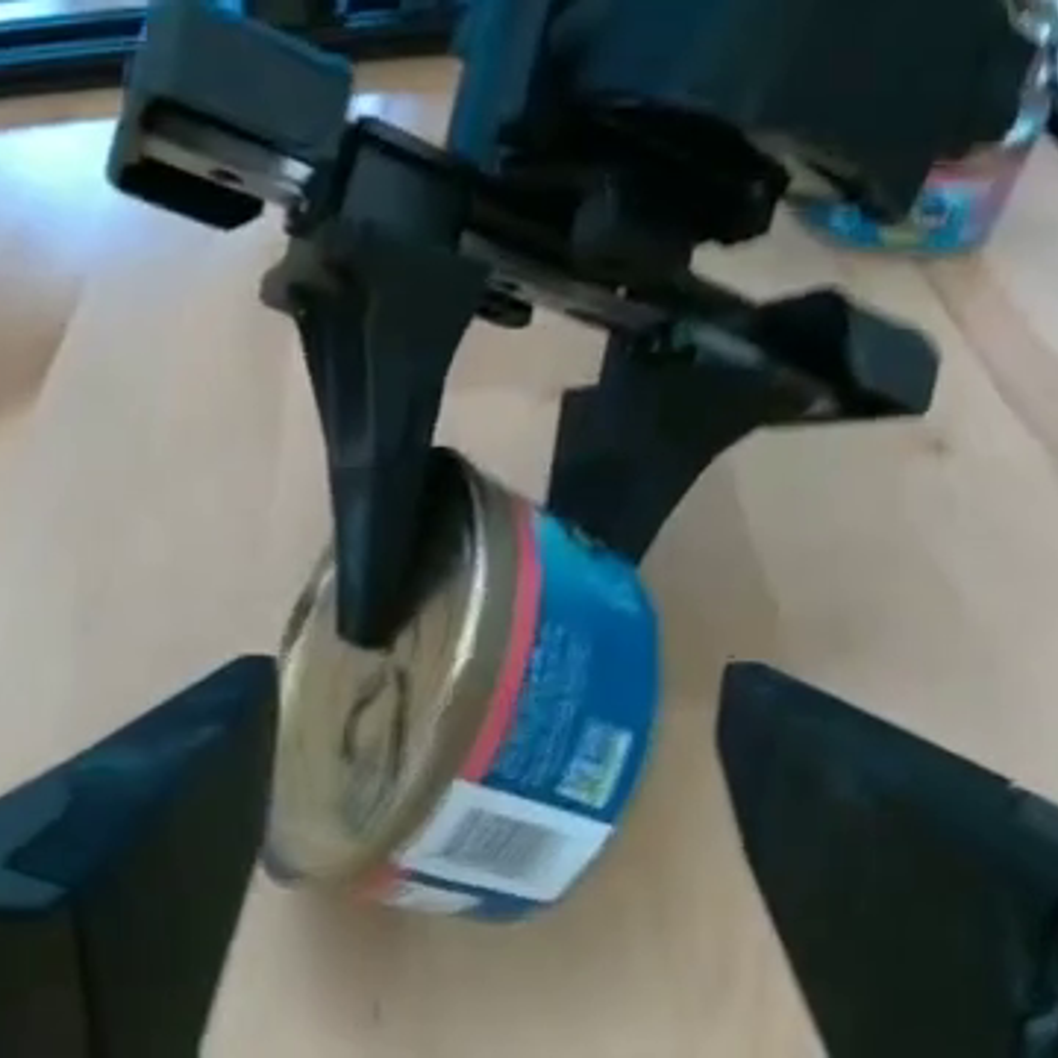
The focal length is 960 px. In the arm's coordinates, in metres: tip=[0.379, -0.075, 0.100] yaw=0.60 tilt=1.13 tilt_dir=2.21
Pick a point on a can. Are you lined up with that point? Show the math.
Can: pixel (468, 736)
Where the gripper would land if it went straight down: (516, 1028)
Error right in the picture ≈ -0.005 m
Error up in the picture ≈ 0.018 m
Picture right, in the arm's axes = (cos(yaw), sin(yaw)) = (cos(0.60), sin(0.60)) = (0.825, 0.565)
Picture up, in the arm's axes = (-sin(yaw), cos(yaw)) = (-0.565, 0.825)
Move = error right × picture right + error up × picture up = -0.005 × (0.825, 0.565) + 0.018 × (-0.565, 0.825) = (-0.014, 0.012) m
New position = tip + move = (0.379, -0.075) + (-0.014, 0.012) = (0.365, -0.063) m
Distance to move = √((-0.014)² + 0.012²) = 0.018 m
Lined up (within 0.02 m)? 0.018 < 0.02, so yes
